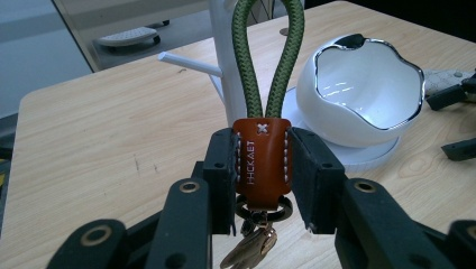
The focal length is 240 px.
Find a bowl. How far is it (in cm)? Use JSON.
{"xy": [360, 89], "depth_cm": 31.9}
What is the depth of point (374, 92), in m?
0.312
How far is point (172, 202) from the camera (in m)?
0.065
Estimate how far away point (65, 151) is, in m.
0.334
